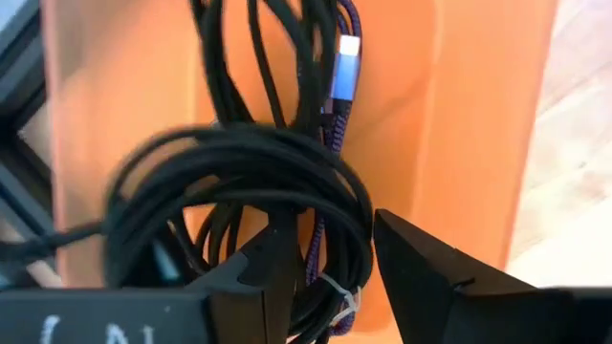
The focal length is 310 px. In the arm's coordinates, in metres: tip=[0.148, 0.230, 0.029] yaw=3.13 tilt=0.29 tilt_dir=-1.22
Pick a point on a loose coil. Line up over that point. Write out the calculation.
Loose coil: pixel (229, 162)
Spot straight below the gripper: (337, 228)
Gap right in the image ~ -0.033 m
Gap up in the image ~ 0.024 m
Image right, in the arm's axes = (cos(yaw), sin(yaw)) = (cos(3.13), sin(3.13)) = (-1.000, 0.012)
Image up, in the arm's axes = (-sin(yaw), cos(yaw)) = (-0.012, -1.000)
Move = gap right * image right + gap up * image up = -0.033 * (-1.000, 0.012) + 0.024 * (-0.012, -1.000) = (0.033, -0.024) m
Goal = tip + move = (0.148, 0.230) + (0.033, -0.024) = (0.181, 0.206) m
Distance to move = sqrt(0.033**2 + (-0.024)**2) = 0.041 m
Lined up to begin with (within 0.02 m)? 0.041 >= 0.02, so no
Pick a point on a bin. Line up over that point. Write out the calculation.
Bin: pixel (478, 114)
Spot straight below the gripper: (337, 228)
Gap right in the image ~ 0.061 m
Gap up in the image ~ 0.043 m
Image right, in the arm's axes = (cos(yaw), sin(yaw)) = (cos(3.13), sin(3.13)) = (-1.000, 0.012)
Image up, in the arm's axes = (-sin(yaw), cos(yaw)) = (-0.012, -1.000)
Move = gap right * image right + gap up * image up = 0.061 * (-1.000, 0.012) + 0.043 * (-0.012, -1.000) = (-0.062, -0.042) m
Goal = tip + move = (0.148, 0.230) + (-0.062, -0.042) = (0.086, 0.188) m
Distance to move = sqrt((-0.062)**2 + (-0.042)**2) = 0.075 m
Lined up to begin with (within 0.02 m)? 0.075 >= 0.02, so no
